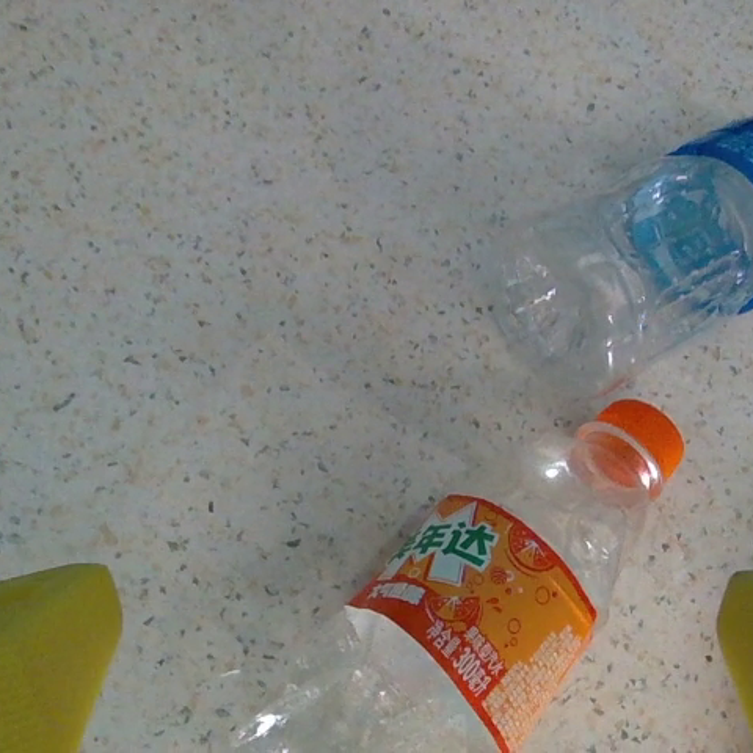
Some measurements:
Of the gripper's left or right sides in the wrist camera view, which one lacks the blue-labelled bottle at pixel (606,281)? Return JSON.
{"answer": "left"}
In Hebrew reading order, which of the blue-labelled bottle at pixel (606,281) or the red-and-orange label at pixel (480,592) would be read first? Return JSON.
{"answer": "the blue-labelled bottle"}
